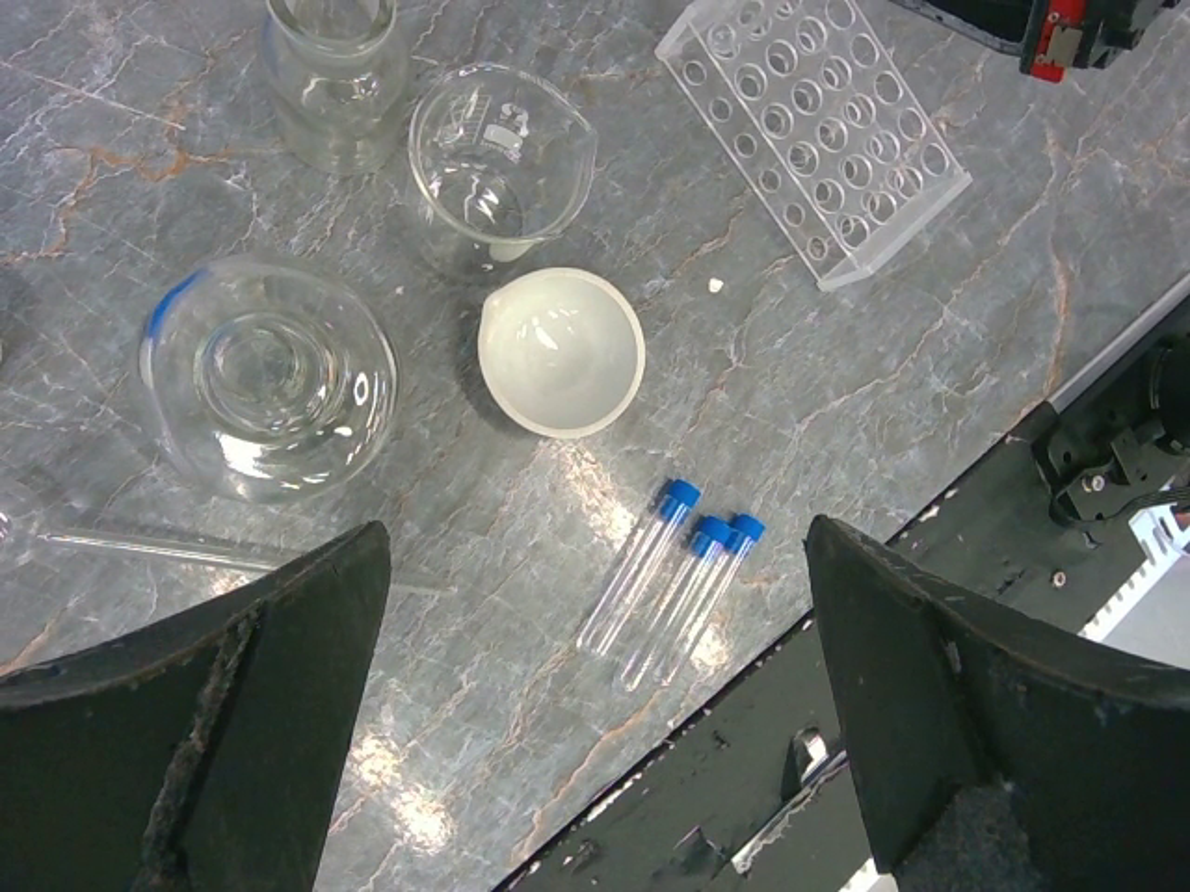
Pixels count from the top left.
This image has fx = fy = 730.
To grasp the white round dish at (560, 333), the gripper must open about 0.064 m.
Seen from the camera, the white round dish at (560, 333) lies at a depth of 0.286 m.
